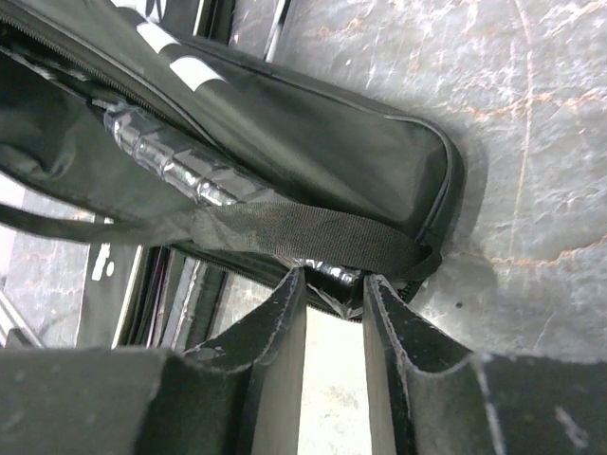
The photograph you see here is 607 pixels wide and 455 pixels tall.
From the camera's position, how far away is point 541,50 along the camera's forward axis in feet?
0.498

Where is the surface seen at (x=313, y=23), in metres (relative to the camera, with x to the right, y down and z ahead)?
(0.006, -0.125, 0.250)

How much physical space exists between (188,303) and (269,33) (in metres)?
0.186

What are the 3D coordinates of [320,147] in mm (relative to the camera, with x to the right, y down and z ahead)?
(8, -38, 195)

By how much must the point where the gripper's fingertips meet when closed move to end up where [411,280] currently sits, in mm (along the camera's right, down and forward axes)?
(31, 4, 9)

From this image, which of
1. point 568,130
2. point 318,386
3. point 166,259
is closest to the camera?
point 568,130

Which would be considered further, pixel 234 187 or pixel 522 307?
pixel 234 187

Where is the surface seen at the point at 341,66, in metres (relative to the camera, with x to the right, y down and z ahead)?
(0.022, -0.090, 0.227)

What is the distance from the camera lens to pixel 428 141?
0.178m

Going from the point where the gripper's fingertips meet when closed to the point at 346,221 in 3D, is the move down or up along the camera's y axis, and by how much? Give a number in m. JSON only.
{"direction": "up", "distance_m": 0.020}

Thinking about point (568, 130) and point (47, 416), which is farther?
point (568, 130)

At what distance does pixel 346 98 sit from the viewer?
211mm

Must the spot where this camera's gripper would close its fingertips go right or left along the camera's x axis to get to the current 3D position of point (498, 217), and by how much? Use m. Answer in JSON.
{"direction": "right", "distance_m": 0.065}

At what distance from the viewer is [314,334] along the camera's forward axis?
0.214 meters

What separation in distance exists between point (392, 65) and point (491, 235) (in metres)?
0.101

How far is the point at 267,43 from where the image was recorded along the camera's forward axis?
0.914ft

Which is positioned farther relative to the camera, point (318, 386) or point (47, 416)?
point (318, 386)

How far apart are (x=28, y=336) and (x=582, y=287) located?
62.5cm

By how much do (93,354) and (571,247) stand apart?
0.489ft

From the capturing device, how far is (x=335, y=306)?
15.3 cm

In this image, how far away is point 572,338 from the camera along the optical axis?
0.431 feet

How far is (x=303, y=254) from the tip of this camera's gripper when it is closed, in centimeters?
1.3

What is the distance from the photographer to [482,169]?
162 mm

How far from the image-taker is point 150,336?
0.322 metres

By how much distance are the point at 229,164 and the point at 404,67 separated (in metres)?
0.097

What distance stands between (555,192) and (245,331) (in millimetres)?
121

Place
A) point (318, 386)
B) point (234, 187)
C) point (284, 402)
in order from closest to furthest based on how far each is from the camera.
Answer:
point (284, 402), point (234, 187), point (318, 386)
